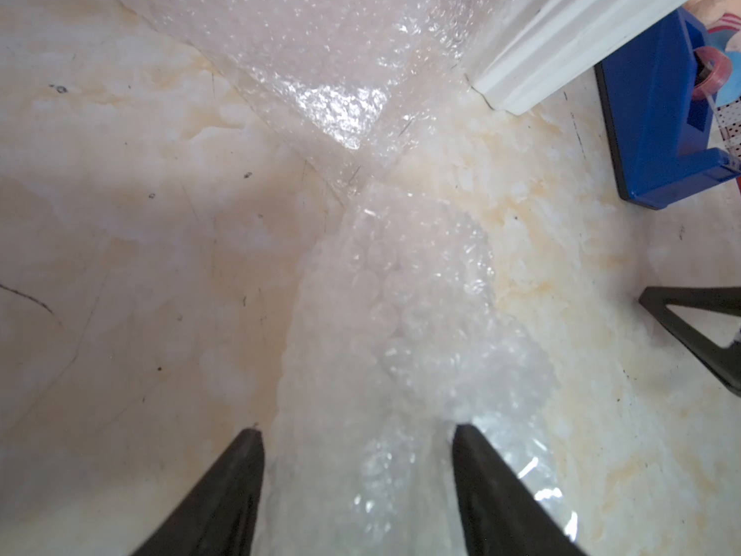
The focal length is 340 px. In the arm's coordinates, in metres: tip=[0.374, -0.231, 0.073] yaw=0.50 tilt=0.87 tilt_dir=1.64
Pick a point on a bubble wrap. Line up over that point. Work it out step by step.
Bubble wrap: pixel (336, 39)
Spot straight below the gripper: (294, 416)
Gap right in the picture ≈ 0.002 m
Gap up in the picture ≈ 0.163 m
Picture right, in the arm's axes = (cos(yaw), sin(yaw)) = (cos(0.50), sin(0.50)) = (0.878, 0.479)
Picture up, in the arm's axes = (-sin(yaw), cos(yaw)) = (-0.479, 0.878)
Move = gap right · picture right + gap up · picture up = 0.002 · (0.878, 0.479) + 0.163 · (-0.479, 0.878) = (-0.076, 0.144) m
Target = tip + move = (0.374, -0.231) + (-0.076, 0.144) = (0.298, -0.087) m
Distance to move = √((-0.076)² + 0.144²) = 0.163 m
Lined up to begin with (within 0.02 m)? 0.163 ≥ 0.02, so no
